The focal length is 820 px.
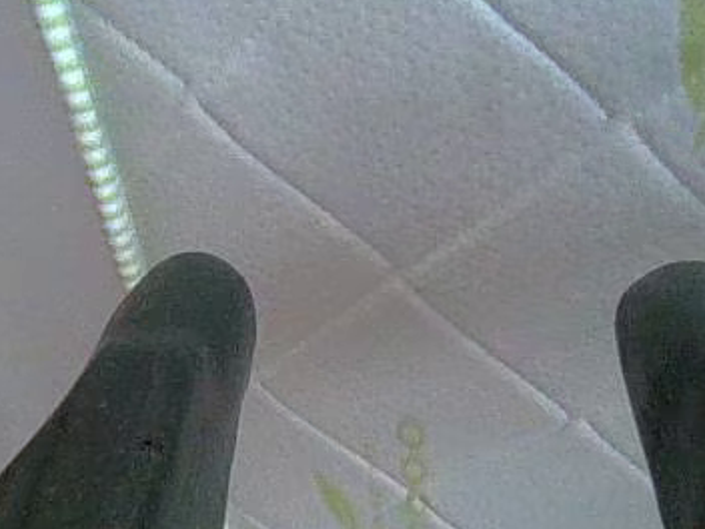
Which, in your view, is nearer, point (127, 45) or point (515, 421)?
point (127, 45)

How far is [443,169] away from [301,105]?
0.180 feet

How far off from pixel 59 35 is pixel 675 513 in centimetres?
27.7

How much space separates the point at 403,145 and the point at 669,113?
0.089 m

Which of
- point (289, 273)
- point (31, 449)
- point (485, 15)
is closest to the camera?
point (31, 449)

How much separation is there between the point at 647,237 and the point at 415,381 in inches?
5.07

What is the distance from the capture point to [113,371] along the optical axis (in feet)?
0.242

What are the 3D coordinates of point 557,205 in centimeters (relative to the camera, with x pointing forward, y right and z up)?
(28.7, 7.2, 2.1)

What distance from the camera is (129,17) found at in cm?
28.2

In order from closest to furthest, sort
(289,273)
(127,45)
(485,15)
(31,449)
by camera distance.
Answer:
(31,449), (485,15), (127,45), (289,273)

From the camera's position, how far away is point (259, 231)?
0.333 m

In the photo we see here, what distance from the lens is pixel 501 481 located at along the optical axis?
404 millimetres

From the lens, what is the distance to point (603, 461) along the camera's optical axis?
14.75 inches

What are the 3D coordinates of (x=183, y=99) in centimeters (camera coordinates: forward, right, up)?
(29.9, -6.2, 6.0)

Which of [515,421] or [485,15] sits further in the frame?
[515,421]

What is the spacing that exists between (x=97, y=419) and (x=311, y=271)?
272 millimetres

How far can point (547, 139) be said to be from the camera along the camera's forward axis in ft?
0.888

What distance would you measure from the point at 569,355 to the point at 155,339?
0.916 ft

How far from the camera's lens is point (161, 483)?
6.3 cm

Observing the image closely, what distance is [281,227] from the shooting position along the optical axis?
0.328 metres

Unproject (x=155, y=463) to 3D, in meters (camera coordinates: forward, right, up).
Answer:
(0.064, -0.015, -0.016)

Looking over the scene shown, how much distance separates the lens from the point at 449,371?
359 mm

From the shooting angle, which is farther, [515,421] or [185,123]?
[515,421]
